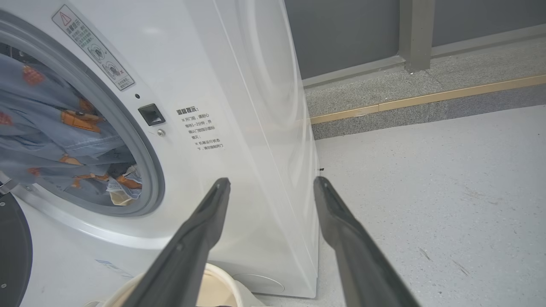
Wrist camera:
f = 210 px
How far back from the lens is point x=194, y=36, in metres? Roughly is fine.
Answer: It's 0.16 m away.
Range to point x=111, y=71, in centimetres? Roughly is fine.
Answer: It's roughly 20 cm from the lens.
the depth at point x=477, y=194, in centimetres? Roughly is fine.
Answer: About 53 cm from the camera.
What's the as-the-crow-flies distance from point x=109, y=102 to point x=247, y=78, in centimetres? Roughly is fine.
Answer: Just about 15 cm.
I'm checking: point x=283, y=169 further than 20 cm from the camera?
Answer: yes
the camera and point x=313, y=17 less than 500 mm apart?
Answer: no
